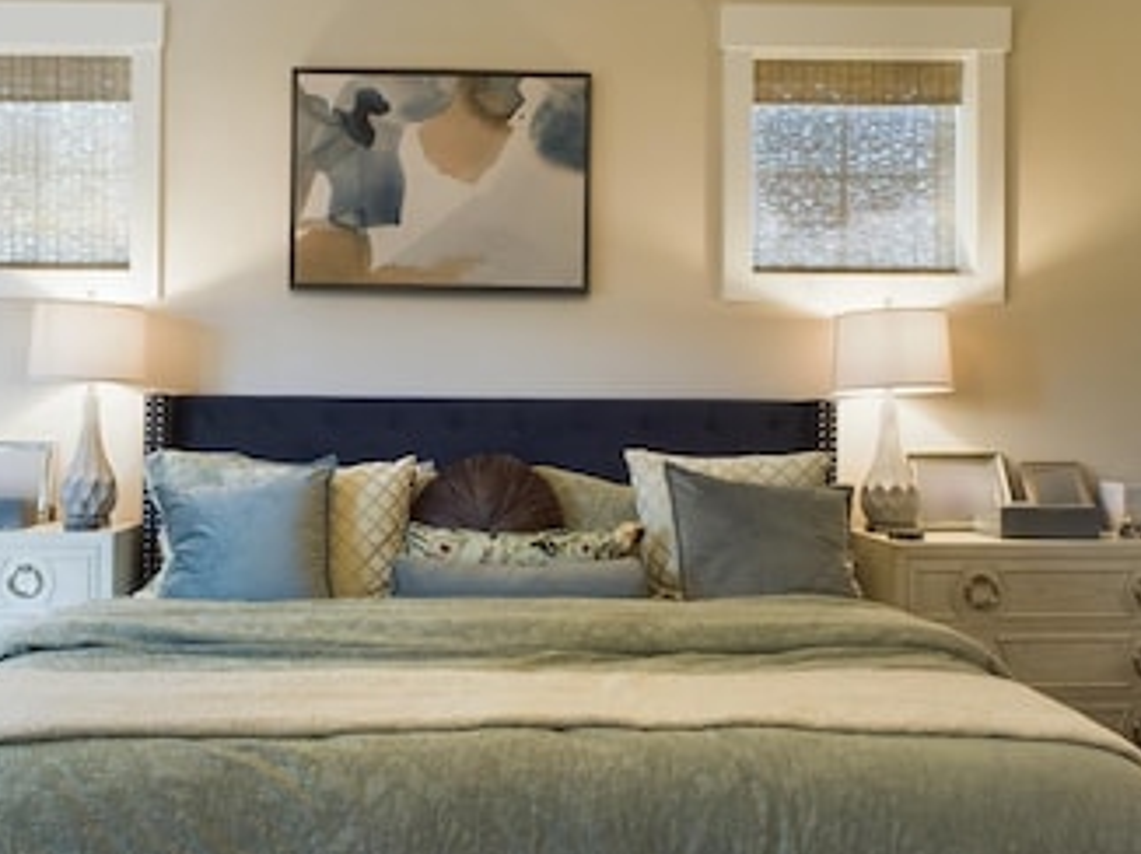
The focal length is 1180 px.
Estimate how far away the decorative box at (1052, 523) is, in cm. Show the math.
Edge pixels: (998, 521), (1106, 521)
True size ≈ 30.2 cm
Apparent size = 1106 - 998 = 108 px
Depth = focal length · true size / apparent size = 1180 · 30.2 / 108 = 330.0 cm
